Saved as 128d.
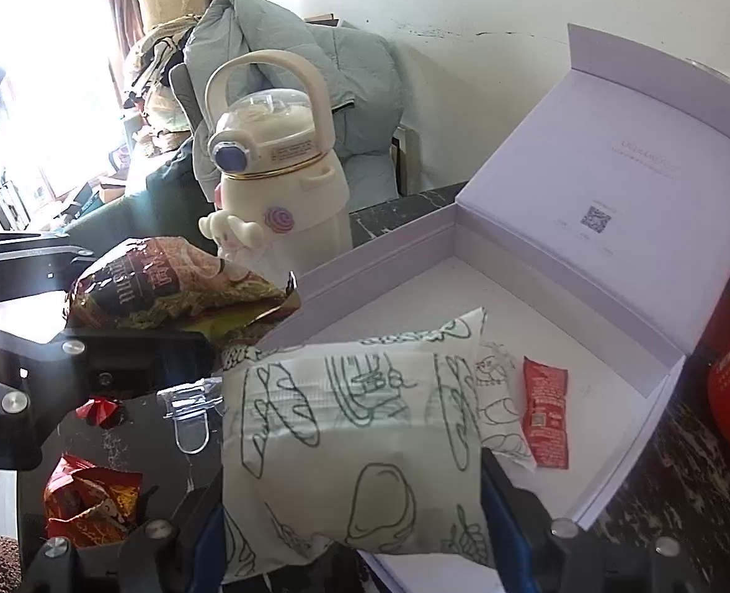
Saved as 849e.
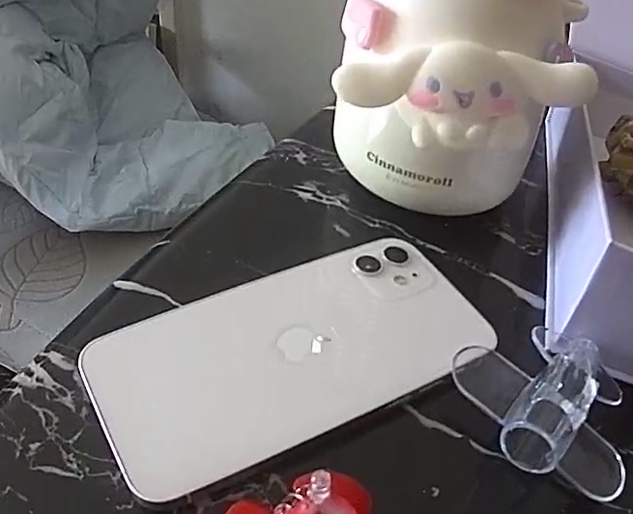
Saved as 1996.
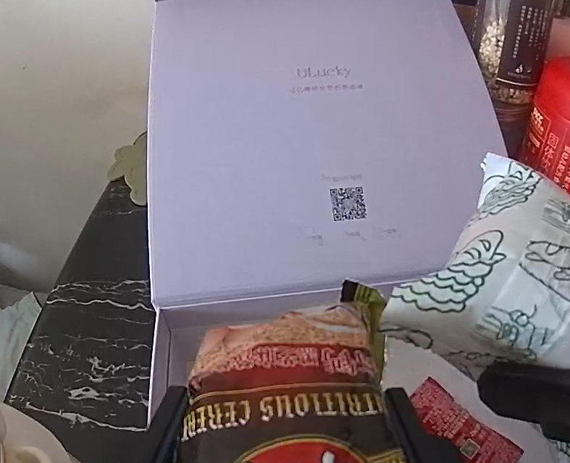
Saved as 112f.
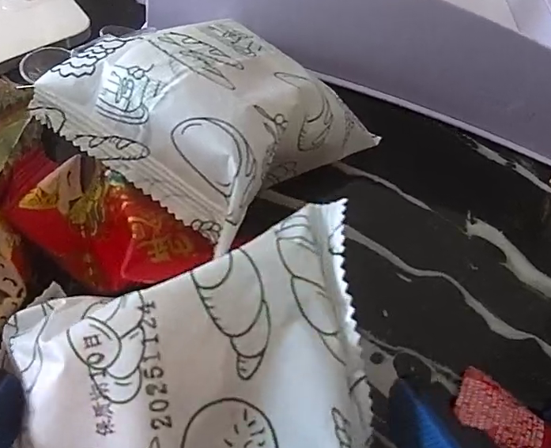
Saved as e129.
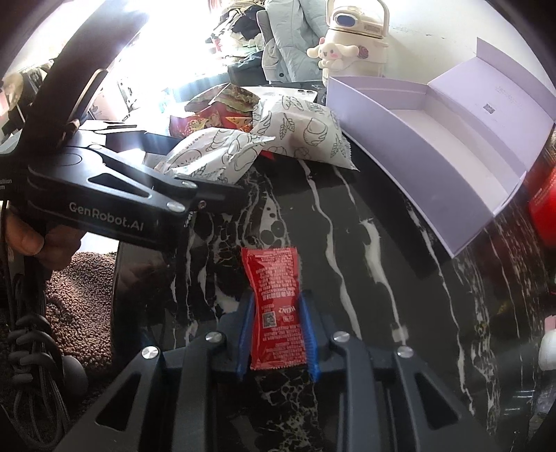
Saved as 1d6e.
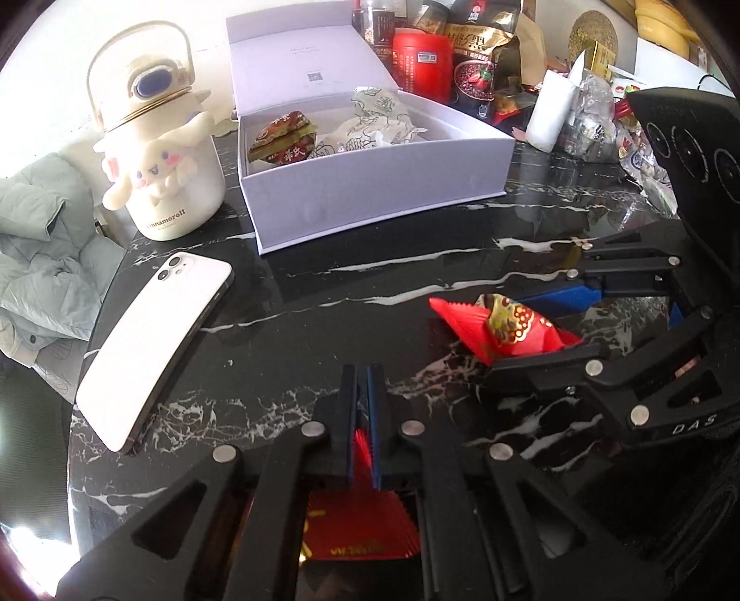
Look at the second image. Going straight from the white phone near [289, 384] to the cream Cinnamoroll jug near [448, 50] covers 135 mm.
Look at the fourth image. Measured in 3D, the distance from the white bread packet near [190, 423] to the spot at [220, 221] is 54 mm.
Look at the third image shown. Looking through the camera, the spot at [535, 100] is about 278 mm away.
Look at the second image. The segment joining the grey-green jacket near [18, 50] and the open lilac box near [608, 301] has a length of 619 mm.
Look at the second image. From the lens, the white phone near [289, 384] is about 196 mm away.
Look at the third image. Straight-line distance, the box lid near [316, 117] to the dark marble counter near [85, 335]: 219 mm.
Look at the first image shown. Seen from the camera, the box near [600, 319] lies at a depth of 242 mm.
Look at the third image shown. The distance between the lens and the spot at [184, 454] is 80 mm.
